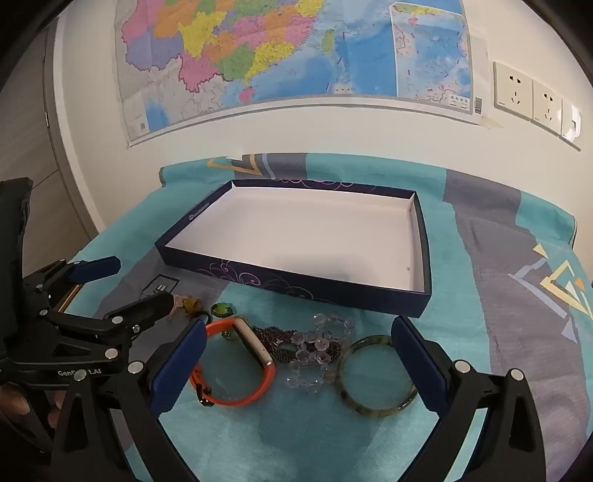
1. Range to the surface at column 331, row 397 (centimeters)? Answer in JSON.
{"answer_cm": 13.2}
2. Tell me the distance between the surface at column 395, row 248 and the surface at column 454, row 245. In centimeters, please. Answer in JSON.
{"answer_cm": 8.2}
3. Which of the surface at column 255, row 376 and the surface at column 395, row 248 is at the greater distance from the camera? Answer in JSON.
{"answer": "surface at column 395, row 248"}
4. Which of these two is further from the camera: the surface at column 454, row 245, the surface at column 261, row 400? Answer in JSON.
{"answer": "surface at column 454, row 245"}
5. distance the surface at column 261, row 400 and the surface at column 223, row 201
In centimeters, please. Answer in JSON.
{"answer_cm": 30.8}
6. I need to know if the surface at column 223, row 201 is closer than 50 cm to the camera. Answer in JSON.
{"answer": true}
